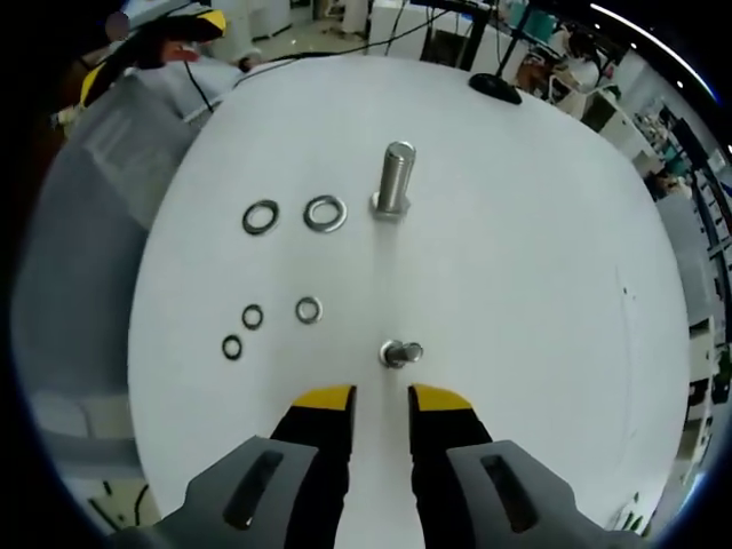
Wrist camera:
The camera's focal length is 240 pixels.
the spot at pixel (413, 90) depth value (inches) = 11
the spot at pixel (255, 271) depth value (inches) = 7
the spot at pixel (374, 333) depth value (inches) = 6
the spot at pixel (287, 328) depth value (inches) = 6
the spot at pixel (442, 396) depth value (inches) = 3
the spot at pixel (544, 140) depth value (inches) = 11
